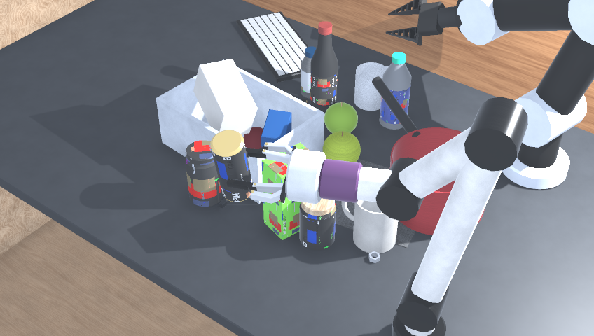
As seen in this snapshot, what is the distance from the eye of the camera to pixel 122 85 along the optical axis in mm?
1965

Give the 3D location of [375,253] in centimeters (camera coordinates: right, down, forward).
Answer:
(14.7, 16.2, 152.6)

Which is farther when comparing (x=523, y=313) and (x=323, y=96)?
(x=323, y=96)

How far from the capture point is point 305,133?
165.5 centimetres

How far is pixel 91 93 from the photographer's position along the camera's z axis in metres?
1.941

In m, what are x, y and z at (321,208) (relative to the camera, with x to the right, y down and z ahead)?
(0.045, 0.075, 1.476)

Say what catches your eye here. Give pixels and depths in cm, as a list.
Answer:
- jar (202, 174): 157.3 cm
- mug (365, 86): 184.6 cm

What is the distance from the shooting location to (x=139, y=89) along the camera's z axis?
6.402 feet

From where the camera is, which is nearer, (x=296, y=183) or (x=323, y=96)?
(x=296, y=183)

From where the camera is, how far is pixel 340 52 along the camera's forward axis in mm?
2079

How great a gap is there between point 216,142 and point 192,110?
0.571m

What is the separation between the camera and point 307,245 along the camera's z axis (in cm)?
153.6

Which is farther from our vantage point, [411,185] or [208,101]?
[208,101]

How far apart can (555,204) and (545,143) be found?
13.8 centimetres

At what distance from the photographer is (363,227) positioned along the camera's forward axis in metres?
1.504

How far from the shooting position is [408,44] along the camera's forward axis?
207.9 centimetres

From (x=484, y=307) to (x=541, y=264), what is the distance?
0.162m

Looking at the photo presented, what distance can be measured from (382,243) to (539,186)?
1.263 feet
